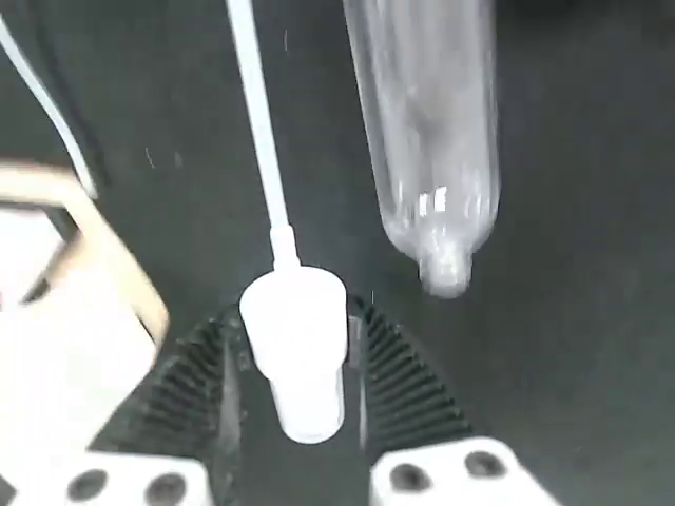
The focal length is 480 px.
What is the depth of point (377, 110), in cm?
18.1
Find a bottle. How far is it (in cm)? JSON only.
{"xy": [423, 53], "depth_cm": 17.1}
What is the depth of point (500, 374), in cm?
24.6
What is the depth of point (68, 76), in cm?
16.3
